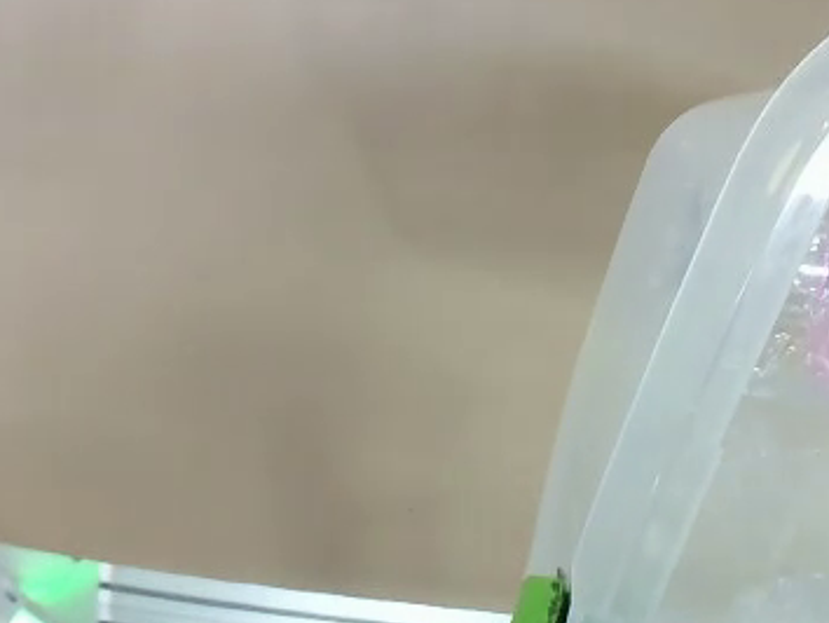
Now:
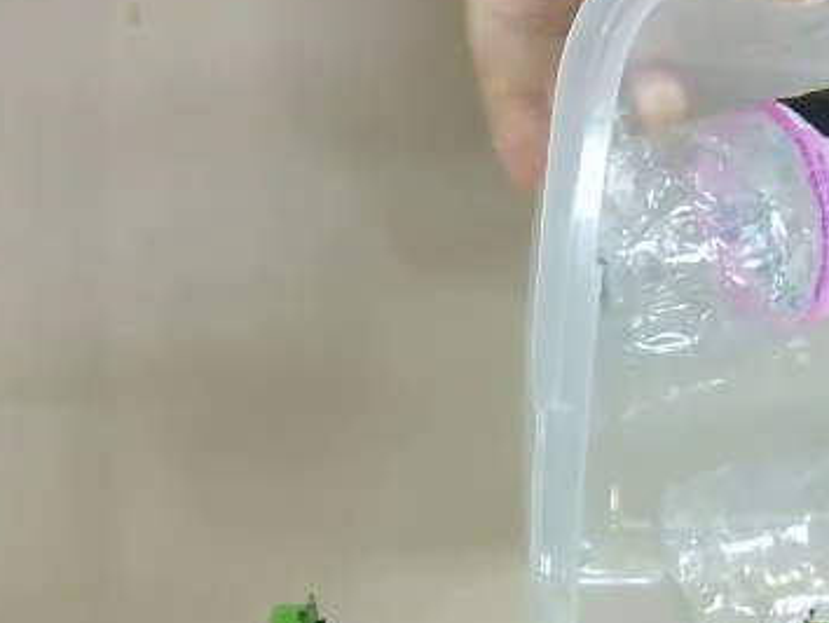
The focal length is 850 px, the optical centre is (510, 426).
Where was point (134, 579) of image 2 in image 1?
[134, 98]
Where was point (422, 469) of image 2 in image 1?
[514, 37]
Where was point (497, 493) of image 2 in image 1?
[590, 92]
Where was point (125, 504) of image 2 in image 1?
[155, 1]
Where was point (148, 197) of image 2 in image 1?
out of view
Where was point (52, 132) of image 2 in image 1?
out of view
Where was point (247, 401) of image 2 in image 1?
out of view
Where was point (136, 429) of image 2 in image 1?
out of view
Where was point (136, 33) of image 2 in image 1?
out of view
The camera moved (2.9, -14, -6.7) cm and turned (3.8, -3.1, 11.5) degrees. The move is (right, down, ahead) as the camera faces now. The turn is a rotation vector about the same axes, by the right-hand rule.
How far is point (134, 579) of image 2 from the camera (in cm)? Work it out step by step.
Same point in image 1: (134, 98)
Lens distortion: too large to triangulate
Depth by eye ≈ 34.9 cm
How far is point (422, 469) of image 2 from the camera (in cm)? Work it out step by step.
Same point in image 1: (514, 37)
Lens distortion: too large to triangulate
Depth by eye ≈ 36.3 cm
